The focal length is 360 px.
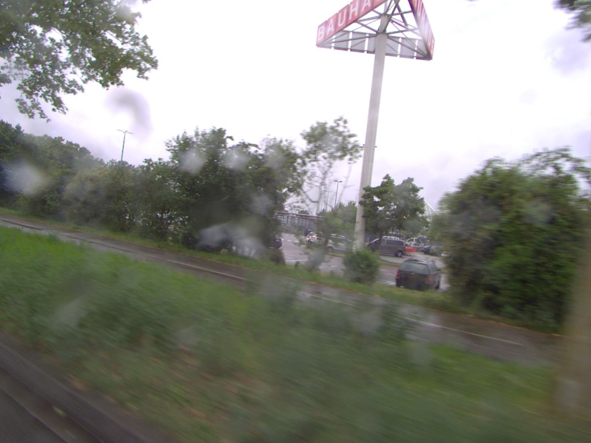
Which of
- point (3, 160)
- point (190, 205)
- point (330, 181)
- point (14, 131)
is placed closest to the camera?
point (330, 181)

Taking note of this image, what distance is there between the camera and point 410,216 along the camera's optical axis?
29.6 meters

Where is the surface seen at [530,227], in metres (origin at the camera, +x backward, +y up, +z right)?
(-8.33, -0.14, 5.36)

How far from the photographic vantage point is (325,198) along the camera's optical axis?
12.8 meters

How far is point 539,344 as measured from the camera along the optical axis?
25.3ft

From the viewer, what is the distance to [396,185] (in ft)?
101

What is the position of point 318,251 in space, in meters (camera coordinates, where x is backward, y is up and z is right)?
(-12.50, -0.99, 0.79)

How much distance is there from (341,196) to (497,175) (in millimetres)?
5190

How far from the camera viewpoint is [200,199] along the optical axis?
14334mm

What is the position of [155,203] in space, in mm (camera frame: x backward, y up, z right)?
(-16592, 776, -6389)

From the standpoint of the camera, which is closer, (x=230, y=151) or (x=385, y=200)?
(x=230, y=151)

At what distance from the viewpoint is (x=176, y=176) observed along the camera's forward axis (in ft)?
50.7

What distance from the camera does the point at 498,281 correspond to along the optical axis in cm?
858

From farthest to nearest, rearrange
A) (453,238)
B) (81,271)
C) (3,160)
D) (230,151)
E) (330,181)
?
(3,160), (230,151), (330,181), (453,238), (81,271)

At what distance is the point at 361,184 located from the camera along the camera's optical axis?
103 ft

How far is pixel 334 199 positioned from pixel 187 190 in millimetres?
6272

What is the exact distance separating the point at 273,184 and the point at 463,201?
29.0ft

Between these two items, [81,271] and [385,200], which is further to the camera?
[385,200]

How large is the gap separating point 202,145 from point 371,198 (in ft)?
59.8

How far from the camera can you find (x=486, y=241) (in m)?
9.07

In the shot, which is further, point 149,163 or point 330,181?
point 149,163

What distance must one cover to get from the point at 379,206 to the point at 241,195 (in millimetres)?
18363

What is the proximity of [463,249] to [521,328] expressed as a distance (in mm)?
2184
